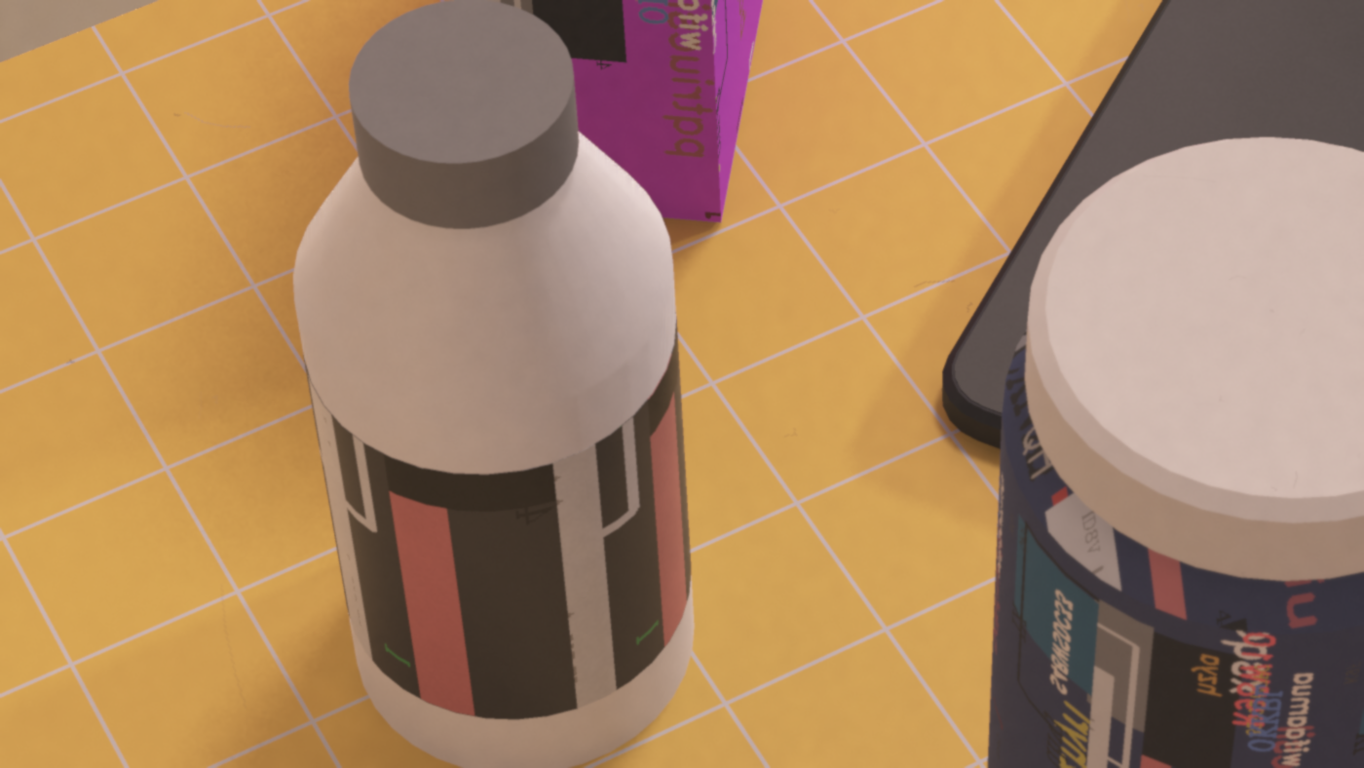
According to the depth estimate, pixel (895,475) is 0.644 m from the camera.
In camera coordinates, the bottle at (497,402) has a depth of 0.541 m.
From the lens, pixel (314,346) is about 0.551 m away.
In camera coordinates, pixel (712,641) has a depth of 0.624 m.
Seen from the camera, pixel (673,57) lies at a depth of 0.648 m.
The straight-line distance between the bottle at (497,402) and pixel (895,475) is 0.119 m.
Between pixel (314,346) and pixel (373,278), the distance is 0.017 m.
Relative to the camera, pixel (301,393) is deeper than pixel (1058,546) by 0.188 m.
